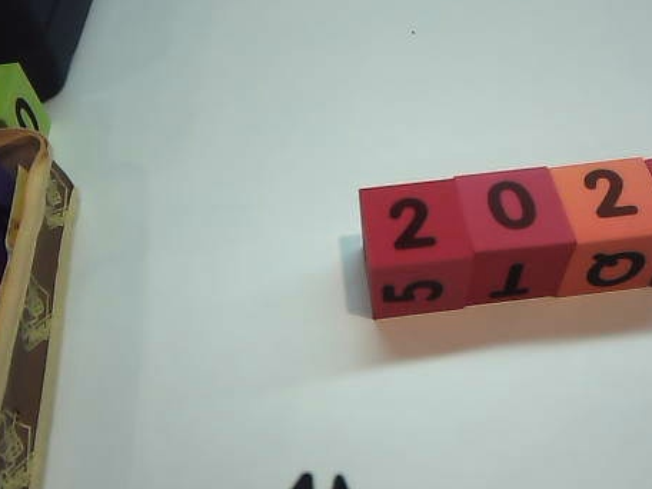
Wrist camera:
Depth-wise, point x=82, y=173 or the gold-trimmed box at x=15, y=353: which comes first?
The gold-trimmed box at x=15, y=353, by the look of it.
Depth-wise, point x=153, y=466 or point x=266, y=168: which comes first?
Point x=153, y=466, by the look of it.
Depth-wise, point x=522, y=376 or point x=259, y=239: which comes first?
Point x=522, y=376, by the look of it.
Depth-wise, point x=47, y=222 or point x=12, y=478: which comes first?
Point x=12, y=478, by the look of it.
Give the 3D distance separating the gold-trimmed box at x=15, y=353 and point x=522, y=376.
That's roughly 24.1 cm.
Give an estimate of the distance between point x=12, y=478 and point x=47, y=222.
Around 13.4 cm.
